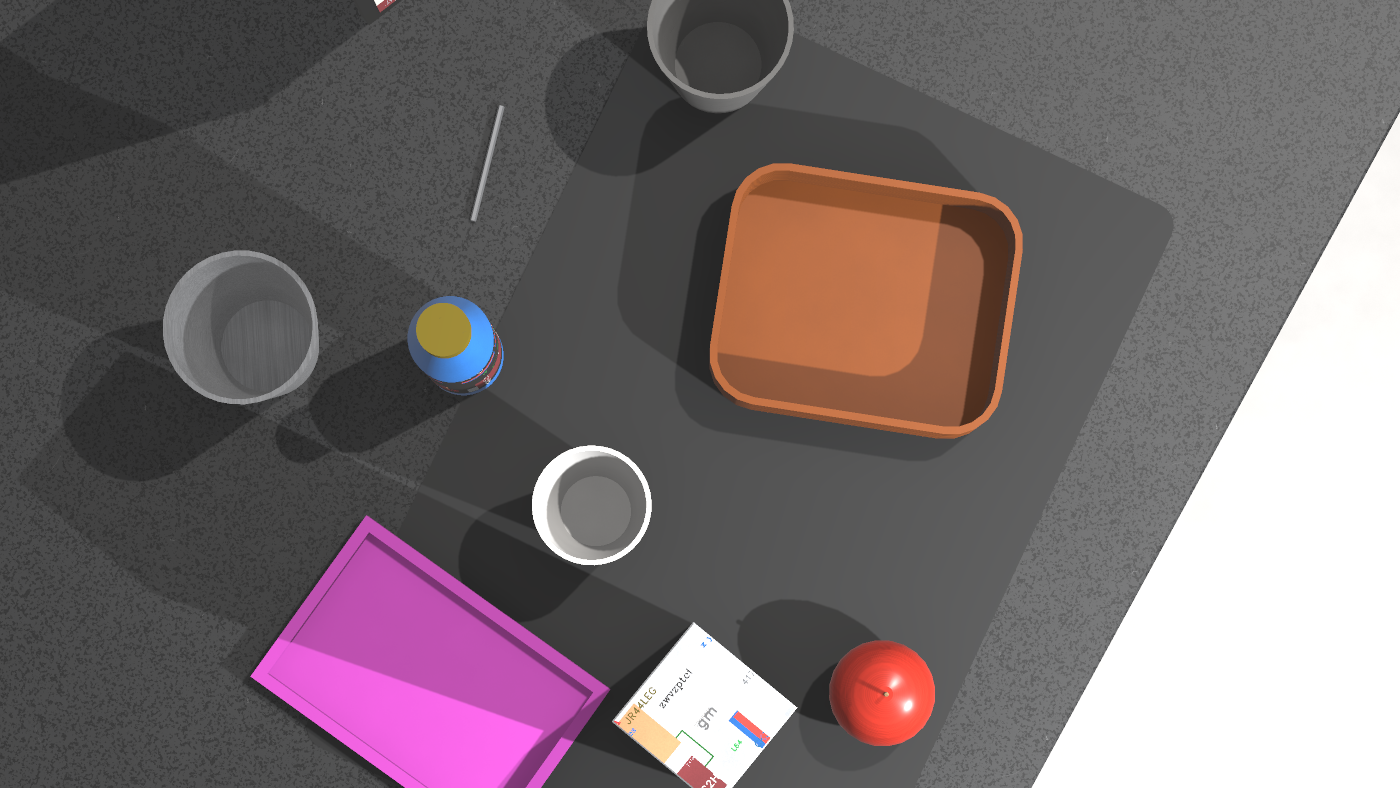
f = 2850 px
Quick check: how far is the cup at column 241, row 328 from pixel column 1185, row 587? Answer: 1.10 m
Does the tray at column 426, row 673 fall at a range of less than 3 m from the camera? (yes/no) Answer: Yes
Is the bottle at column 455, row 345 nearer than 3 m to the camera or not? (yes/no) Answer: Yes
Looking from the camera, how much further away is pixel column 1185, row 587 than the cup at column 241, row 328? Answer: 0.81 m
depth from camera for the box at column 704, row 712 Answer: 1.54 m
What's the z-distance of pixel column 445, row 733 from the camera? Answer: 1.71 m
